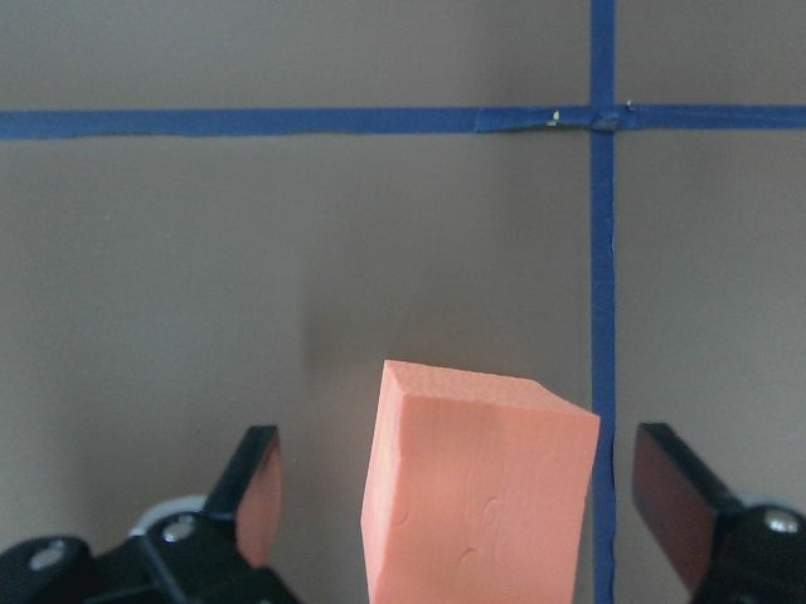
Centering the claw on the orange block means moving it 0.8 cm to the right and 0.7 cm down.
